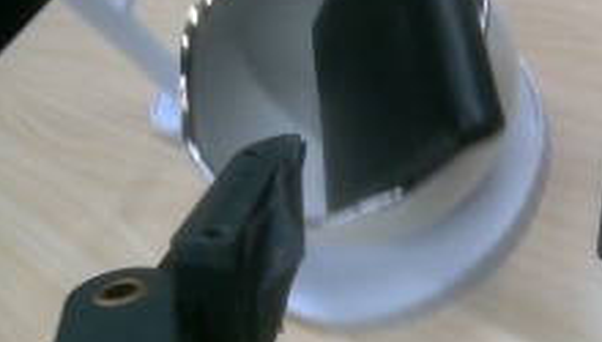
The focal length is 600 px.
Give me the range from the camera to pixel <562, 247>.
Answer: 23.5 centimetres
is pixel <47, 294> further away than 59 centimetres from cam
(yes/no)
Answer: no
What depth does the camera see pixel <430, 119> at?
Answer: 16.5 centimetres
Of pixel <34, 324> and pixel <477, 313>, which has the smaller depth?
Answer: pixel <477, 313>
